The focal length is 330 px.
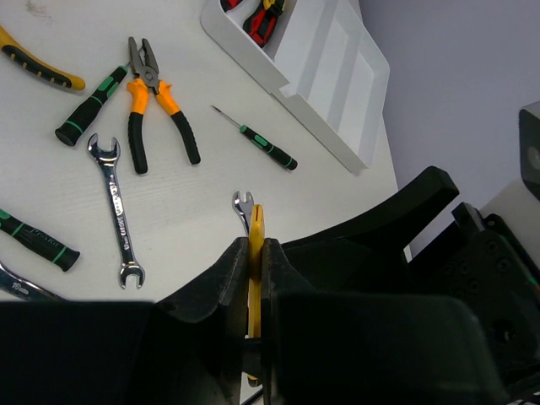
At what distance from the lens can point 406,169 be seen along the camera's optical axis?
0.747m

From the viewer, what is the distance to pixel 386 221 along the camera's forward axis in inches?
6.59

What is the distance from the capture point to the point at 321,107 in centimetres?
55.0

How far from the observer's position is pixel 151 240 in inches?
12.98

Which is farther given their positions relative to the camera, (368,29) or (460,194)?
(368,29)

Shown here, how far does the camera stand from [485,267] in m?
0.134

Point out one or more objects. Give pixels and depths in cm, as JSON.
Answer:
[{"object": "thicker black-and-green-handled screwdriver", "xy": [89, 105], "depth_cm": 29.2}]

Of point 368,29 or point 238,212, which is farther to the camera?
point 368,29

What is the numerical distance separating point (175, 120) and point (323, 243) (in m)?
0.251

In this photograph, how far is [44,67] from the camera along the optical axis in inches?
10.63

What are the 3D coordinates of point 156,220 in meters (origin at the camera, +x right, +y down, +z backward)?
(-0.112, 0.013, -0.336)

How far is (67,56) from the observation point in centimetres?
29.4

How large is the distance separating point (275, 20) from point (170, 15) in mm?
161

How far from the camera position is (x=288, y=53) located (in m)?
0.508

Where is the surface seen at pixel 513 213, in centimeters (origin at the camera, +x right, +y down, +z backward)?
(10.9, 0.2, -14.3)

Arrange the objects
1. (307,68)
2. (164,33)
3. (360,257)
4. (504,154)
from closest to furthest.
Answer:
1. (360,257)
2. (164,33)
3. (307,68)
4. (504,154)

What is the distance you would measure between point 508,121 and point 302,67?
40.0 cm

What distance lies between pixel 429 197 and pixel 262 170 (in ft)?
0.998
